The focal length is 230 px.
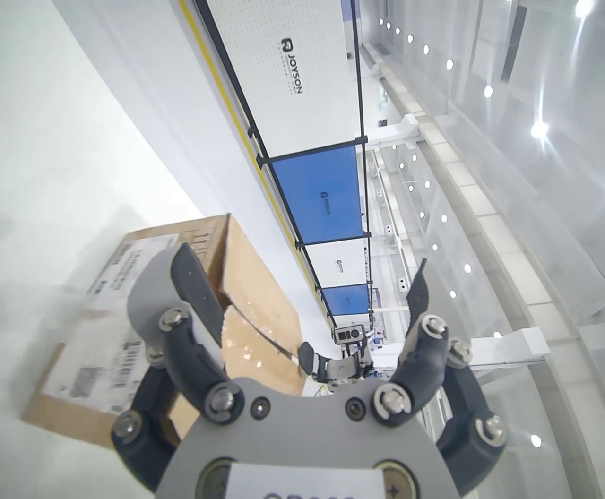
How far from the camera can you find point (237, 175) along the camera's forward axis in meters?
2.066

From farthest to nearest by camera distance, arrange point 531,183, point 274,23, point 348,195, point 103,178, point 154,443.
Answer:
point 531,183 → point 348,195 → point 274,23 → point 103,178 → point 154,443

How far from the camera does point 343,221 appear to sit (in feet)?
10.924

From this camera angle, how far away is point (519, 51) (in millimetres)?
2992

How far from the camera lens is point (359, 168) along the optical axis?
283.6 centimetres

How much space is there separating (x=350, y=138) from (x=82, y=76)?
242.5 cm

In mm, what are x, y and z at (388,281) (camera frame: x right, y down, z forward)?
(2172, 858, 6069)

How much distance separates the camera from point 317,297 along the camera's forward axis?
16.162 feet

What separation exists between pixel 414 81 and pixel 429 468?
7.067 m

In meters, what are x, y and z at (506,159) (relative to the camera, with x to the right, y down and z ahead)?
(3.609, -1.637, 3.888)

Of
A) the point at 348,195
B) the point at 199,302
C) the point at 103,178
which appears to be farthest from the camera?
the point at 348,195

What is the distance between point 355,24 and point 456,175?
421.2 centimetres

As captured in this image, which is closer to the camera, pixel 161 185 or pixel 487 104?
pixel 161 185

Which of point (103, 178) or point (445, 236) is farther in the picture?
point (445, 236)

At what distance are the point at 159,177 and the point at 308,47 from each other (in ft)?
6.743

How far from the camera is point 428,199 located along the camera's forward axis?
18.729 feet

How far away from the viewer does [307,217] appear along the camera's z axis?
330.2cm

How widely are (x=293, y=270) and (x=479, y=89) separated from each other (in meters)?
4.774

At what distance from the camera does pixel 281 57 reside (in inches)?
71.44

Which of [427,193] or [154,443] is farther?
[427,193]

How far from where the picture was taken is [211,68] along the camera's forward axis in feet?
5.804

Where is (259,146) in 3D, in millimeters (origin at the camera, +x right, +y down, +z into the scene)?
(-534, -1151, 2480)

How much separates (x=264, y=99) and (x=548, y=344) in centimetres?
571.3
